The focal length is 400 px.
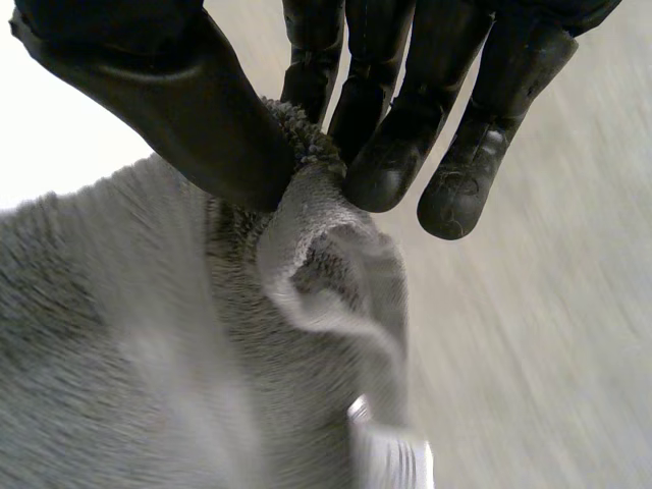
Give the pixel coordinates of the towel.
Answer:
[154,347]

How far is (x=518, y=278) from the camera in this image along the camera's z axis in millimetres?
541

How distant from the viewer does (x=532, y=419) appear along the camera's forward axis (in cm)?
51.9

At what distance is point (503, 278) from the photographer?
54.7cm

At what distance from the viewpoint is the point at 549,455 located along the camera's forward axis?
1.668 ft

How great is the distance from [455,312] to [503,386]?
114mm

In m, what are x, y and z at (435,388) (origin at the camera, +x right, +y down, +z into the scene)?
(0.159, 0.207, 0.561)

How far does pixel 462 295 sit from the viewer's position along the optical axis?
56.2 cm

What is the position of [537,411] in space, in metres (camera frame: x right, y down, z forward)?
(0.280, 0.222, 0.518)

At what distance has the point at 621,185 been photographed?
0.512 metres

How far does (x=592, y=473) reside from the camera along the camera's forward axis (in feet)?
1.615

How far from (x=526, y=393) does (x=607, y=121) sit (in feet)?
1.229

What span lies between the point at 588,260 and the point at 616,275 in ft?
0.119

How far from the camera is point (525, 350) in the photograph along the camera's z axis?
530mm

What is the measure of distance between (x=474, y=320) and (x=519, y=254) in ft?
0.357
